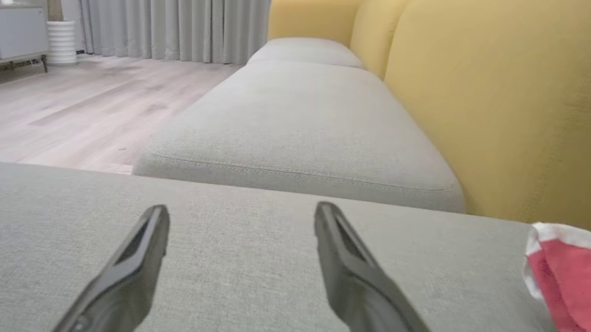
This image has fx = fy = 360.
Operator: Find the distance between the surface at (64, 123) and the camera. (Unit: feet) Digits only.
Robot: 5.3
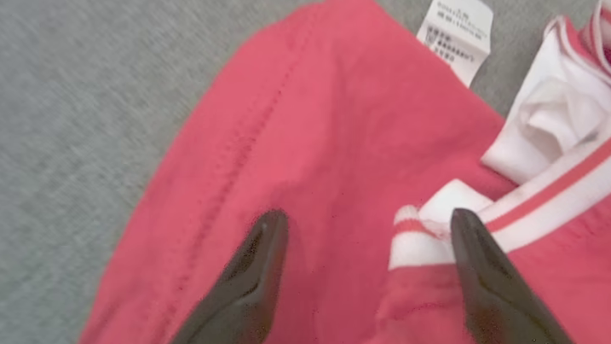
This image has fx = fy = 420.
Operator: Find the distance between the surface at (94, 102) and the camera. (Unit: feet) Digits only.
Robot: 0.4
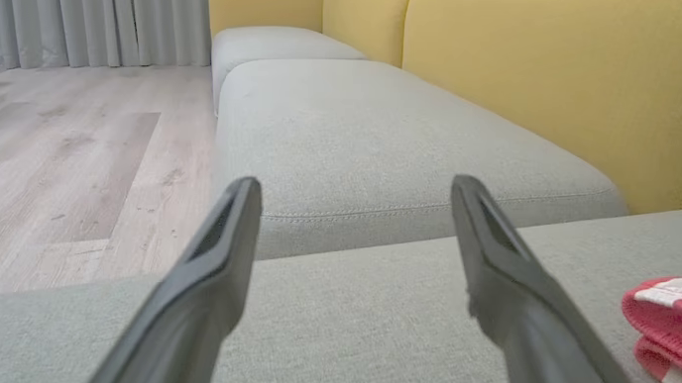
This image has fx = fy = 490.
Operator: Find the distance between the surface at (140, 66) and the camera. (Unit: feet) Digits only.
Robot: 10.9
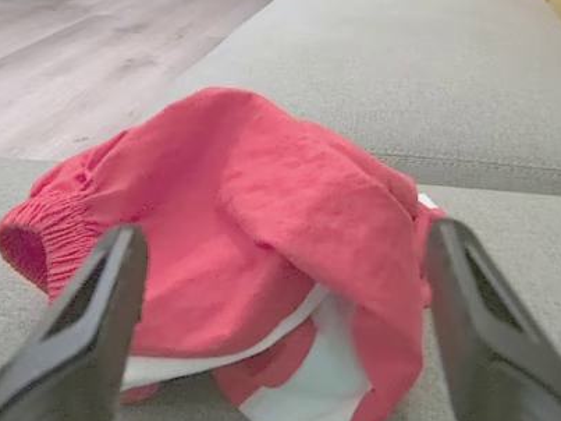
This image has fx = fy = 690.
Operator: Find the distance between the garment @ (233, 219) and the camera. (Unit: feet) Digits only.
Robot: 0.8
